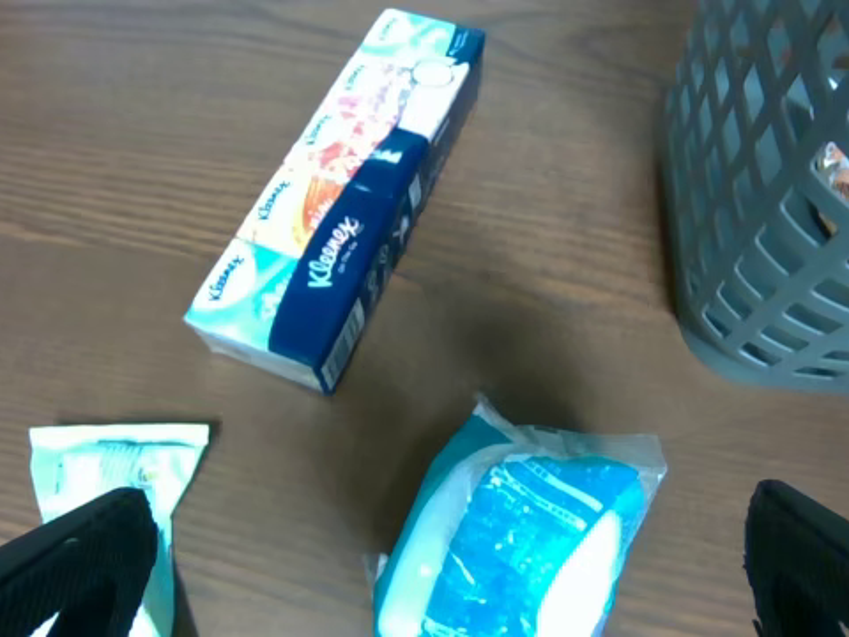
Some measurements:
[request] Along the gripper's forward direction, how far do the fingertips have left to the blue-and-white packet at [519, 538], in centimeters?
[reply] 10.5
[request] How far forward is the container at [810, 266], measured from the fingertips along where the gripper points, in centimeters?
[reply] 13.0
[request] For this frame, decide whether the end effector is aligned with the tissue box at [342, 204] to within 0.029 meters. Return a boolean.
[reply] false
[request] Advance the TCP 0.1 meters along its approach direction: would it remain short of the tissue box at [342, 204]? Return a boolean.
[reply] true
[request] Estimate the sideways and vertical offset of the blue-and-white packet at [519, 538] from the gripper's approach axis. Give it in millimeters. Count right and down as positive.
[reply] 40, 116
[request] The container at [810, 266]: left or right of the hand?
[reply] right
